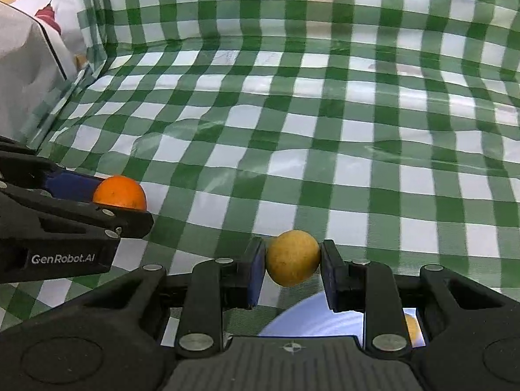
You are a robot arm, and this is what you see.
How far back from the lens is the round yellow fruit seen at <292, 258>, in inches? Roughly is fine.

5

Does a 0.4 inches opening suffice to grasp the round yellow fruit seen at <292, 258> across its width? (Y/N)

N.

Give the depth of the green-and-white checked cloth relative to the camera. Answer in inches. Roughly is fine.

15

